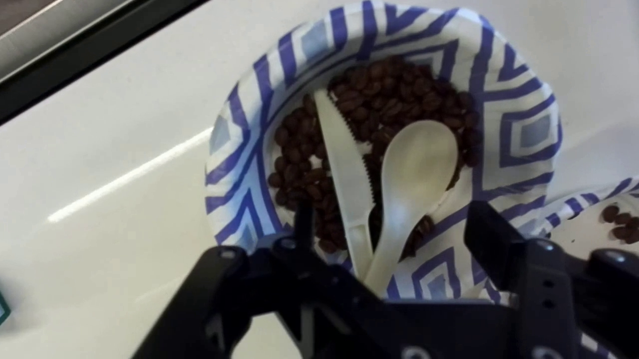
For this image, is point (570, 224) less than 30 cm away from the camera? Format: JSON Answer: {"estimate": true}
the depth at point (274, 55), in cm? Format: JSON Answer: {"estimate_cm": 12.9}
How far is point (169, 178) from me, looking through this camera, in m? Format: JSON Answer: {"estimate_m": 0.184}
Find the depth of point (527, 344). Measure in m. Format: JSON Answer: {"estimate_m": 0.071}
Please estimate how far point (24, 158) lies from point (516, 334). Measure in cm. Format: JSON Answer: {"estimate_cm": 21.0}
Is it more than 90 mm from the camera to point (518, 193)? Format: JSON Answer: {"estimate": true}
